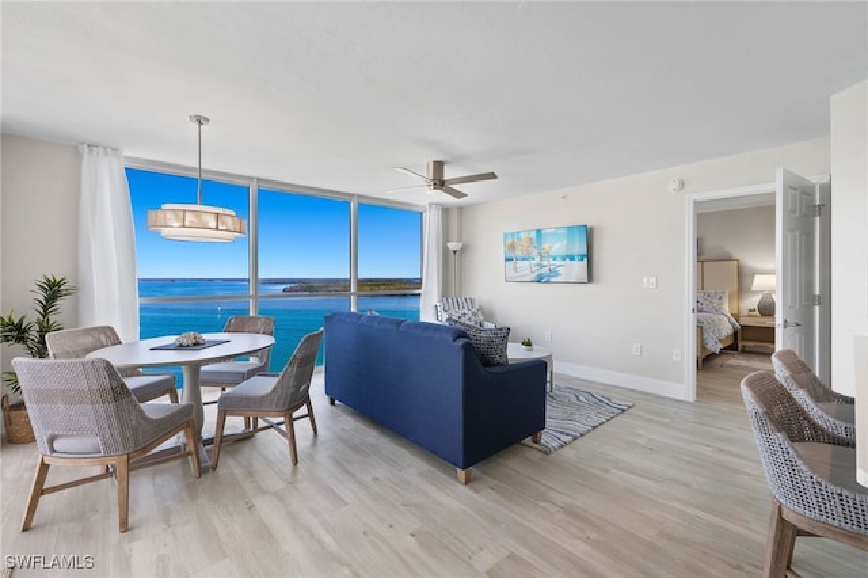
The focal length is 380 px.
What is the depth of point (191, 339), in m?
2.623
